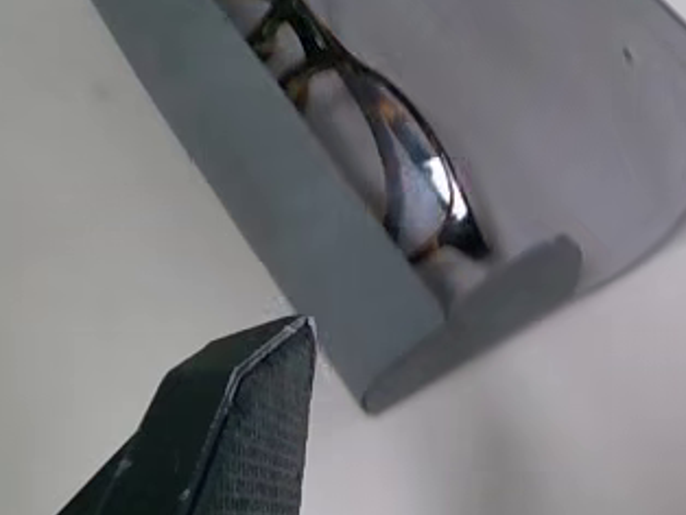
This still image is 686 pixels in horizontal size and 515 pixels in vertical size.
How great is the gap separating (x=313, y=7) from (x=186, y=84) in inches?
2.35

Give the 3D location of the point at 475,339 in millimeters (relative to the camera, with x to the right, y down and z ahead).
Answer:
(28, 17, 178)

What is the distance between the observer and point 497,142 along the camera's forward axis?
0.722ft

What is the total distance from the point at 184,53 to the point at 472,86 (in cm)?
7.5

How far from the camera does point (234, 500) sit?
7.2 centimetres

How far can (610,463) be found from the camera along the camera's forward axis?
174 millimetres

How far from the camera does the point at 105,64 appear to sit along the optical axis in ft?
0.757

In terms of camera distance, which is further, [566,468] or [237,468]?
[566,468]

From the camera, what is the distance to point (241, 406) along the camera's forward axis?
0.076 meters

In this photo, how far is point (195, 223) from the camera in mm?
206

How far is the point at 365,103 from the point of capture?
0.674ft

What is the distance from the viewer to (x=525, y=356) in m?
0.189

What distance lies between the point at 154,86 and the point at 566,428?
0.121 metres

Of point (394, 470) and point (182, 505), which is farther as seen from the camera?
point (394, 470)

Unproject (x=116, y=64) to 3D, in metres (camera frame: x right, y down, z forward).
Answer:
(-0.056, -0.049, 0.231)

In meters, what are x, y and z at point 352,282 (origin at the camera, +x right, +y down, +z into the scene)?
(0.002, 0.005, 0.168)

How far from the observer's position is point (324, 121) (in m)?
0.203

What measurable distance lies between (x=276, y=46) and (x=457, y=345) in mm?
87

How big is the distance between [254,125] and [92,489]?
0.417ft

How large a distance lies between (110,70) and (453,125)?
0.288ft
